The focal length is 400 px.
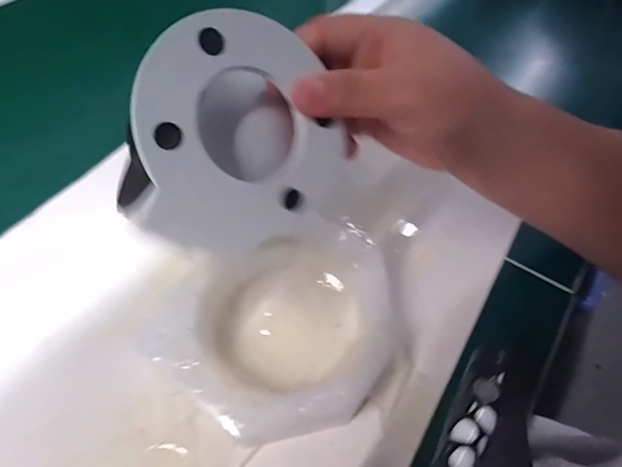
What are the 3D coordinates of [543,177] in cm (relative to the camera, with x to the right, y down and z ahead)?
(12.9, -3.1, 22.4)

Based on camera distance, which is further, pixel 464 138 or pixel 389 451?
pixel 389 451

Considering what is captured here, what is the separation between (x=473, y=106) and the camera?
184 millimetres

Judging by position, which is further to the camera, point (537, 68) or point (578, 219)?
point (537, 68)

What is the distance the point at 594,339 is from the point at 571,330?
57 mm

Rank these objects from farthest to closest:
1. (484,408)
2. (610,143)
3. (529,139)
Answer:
(610,143)
(529,139)
(484,408)

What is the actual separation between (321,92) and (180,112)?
0.06 meters

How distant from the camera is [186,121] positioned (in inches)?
6.23

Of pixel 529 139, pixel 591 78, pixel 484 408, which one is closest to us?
pixel 484 408

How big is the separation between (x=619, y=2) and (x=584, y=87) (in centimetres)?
17.0

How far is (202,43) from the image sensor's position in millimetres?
159

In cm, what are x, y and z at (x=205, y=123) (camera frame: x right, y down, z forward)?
(-4.6, -4.8, 17.6)

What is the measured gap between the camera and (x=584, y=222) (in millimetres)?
243

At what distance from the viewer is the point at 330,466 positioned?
236 mm

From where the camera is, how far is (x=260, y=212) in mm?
187

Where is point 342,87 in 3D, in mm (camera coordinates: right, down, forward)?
(14, -64, 178)

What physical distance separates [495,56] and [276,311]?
570 millimetres

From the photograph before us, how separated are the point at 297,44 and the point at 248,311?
7.14 inches

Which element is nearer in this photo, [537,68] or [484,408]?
[484,408]

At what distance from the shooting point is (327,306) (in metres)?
0.30

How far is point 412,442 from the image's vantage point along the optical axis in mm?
240

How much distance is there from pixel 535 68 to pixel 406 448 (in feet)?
1.97

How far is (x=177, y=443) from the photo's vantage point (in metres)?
0.24
